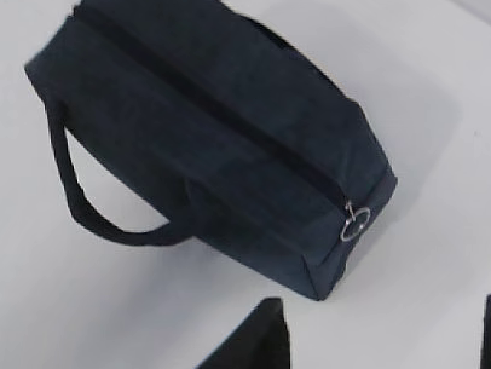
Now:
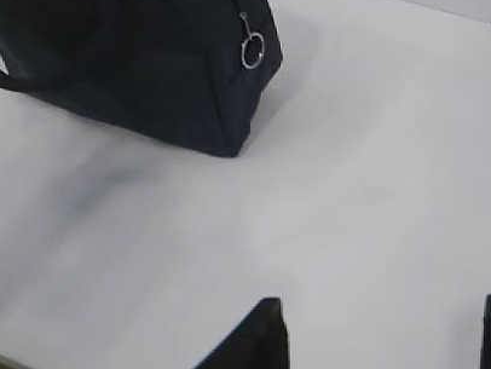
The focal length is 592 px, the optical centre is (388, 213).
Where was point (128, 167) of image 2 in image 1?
[220, 294]
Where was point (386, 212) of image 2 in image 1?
out of view
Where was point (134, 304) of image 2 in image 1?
out of view
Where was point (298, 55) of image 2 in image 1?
[417, 162]
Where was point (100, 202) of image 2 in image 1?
[188, 335]
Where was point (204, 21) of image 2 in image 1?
[301, 232]
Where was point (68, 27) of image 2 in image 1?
[172, 193]
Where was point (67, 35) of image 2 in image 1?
[171, 196]
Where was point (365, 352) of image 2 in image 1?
out of view
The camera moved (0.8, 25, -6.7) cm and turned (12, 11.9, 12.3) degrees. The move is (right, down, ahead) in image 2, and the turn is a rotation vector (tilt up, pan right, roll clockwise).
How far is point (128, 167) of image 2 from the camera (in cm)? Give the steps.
In image 1: (220, 294)
Lens distortion: small
Corrected for the turn = (220, 294) rotated by (-12, -11.9, -12.3) degrees = (101, 493)
Disparity in y = 493 - 167 = 326 px
Pixels from centre = 493 - 213 = 280 px
Depth = (focal length * move down - pixels from centre * move ahead) / disparity = (592 * 25 - 280 * (-6.7)) / 326 = (14800 - (-1876)) / 326 = 16676 / 326 = 51.2 cm
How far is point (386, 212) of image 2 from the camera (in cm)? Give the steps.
In image 1: out of view, so can't triangulate
Depth by eye ≈ 50.8 cm
